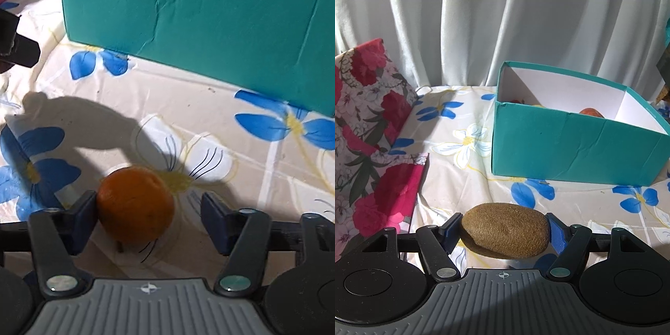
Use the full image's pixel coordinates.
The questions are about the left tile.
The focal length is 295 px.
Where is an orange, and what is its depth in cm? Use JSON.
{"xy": [135, 205], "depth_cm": 12.0}
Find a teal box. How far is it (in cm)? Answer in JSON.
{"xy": [204, 19], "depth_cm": 22.6}
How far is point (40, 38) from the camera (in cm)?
30.4
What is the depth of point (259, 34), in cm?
21.4
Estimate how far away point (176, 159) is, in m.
0.202
